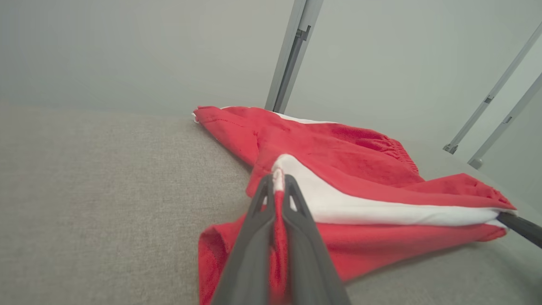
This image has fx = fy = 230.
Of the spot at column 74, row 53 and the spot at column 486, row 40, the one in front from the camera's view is the spot at column 74, row 53.
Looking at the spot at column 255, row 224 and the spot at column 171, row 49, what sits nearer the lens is the spot at column 255, row 224.
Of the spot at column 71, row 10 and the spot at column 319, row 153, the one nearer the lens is the spot at column 319, row 153.
